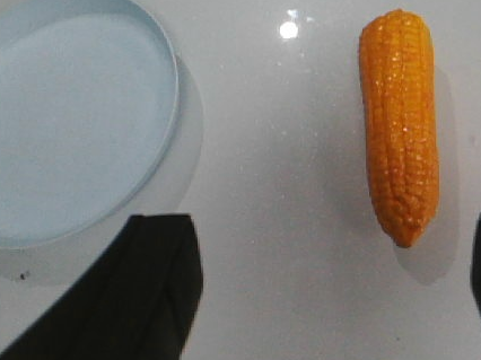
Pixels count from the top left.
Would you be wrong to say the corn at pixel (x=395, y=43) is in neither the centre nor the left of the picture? No.
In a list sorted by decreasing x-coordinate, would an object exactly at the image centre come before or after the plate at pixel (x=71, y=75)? Before.
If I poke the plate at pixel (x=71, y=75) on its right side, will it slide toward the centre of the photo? No.
